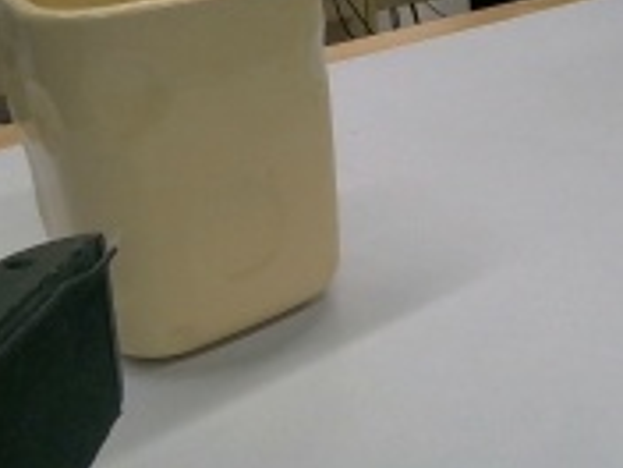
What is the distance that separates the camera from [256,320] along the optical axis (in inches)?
9.90

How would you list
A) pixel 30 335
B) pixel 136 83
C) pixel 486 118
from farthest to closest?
pixel 486 118, pixel 136 83, pixel 30 335

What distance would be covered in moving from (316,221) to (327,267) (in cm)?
1.9

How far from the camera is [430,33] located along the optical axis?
24.06 inches

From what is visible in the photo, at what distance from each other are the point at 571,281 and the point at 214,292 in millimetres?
123

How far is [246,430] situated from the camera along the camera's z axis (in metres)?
0.217

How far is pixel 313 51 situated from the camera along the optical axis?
0.222 metres

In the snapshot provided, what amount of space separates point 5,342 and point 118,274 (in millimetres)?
154

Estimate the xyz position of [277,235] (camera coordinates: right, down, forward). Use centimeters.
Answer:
(-1.0, 0.0, 24.2)

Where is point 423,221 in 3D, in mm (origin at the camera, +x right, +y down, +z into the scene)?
(46, -5, 311)

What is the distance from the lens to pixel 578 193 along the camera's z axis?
31.9 cm

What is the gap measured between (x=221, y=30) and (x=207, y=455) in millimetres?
113

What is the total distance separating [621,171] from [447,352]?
152mm

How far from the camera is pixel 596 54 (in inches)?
19.00

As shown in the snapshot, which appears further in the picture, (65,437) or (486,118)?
(486,118)

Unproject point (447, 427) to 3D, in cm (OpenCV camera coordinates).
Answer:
(3.8, 5.3, 20.9)

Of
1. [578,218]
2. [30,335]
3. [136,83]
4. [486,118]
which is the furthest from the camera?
[486,118]

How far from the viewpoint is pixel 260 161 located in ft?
0.743

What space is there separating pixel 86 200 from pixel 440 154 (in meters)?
0.199

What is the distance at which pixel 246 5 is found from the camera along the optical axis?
203 millimetres

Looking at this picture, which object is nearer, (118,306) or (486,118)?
(118,306)

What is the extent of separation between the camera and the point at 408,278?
0.276 m

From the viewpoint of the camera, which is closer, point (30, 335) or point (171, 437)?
point (30, 335)
